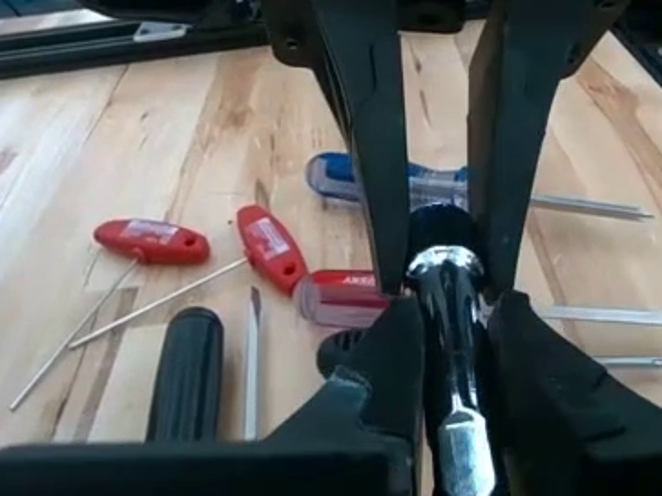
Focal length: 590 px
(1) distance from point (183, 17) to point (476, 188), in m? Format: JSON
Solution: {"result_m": 0.095}
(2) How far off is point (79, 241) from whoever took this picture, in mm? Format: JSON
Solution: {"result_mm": 390}
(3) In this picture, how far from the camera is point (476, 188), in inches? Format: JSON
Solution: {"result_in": 5.0}
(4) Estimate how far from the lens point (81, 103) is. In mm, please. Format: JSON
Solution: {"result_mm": 545}
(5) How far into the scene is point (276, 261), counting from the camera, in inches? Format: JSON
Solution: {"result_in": 12.7}
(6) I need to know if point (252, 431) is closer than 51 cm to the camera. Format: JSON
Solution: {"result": true}
